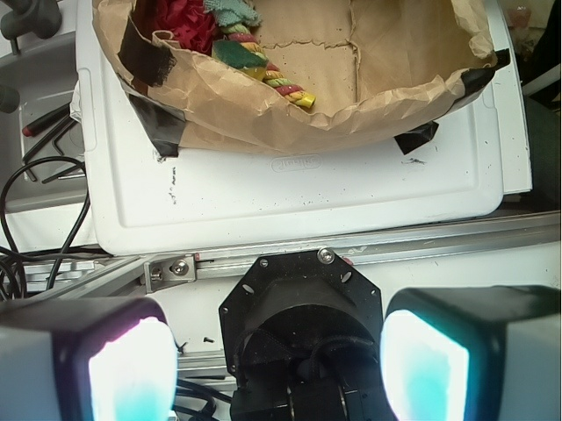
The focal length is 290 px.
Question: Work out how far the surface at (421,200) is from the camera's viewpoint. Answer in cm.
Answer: Close to 27.9 cm.

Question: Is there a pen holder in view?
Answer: no

